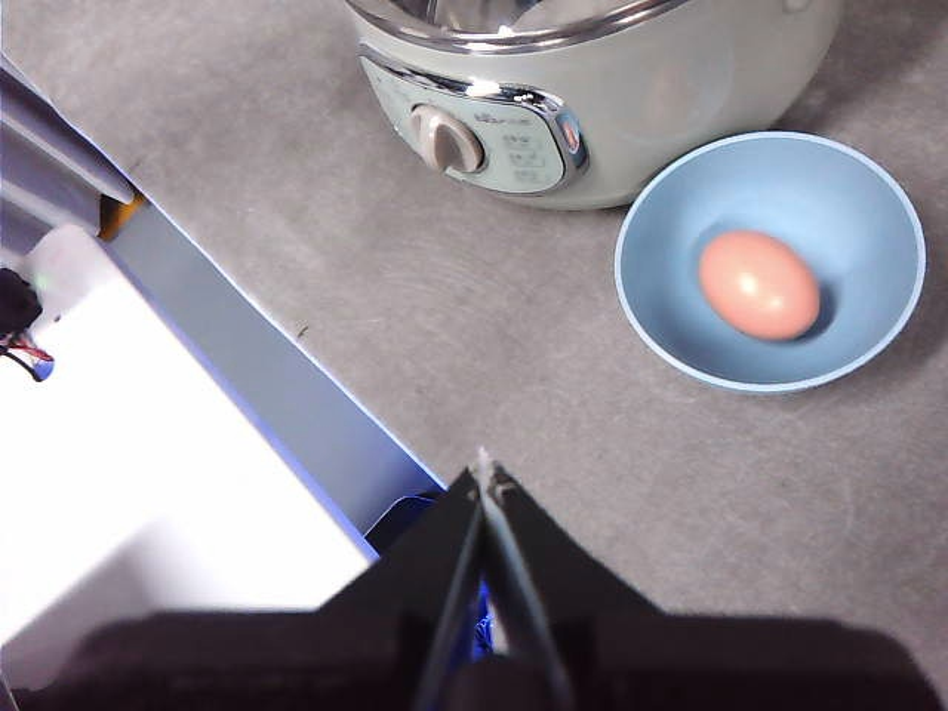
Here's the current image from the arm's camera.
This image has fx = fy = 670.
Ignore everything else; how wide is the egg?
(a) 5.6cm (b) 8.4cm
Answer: (a) 5.6cm
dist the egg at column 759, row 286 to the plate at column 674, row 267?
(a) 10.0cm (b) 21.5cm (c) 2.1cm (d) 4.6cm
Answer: (d) 4.6cm
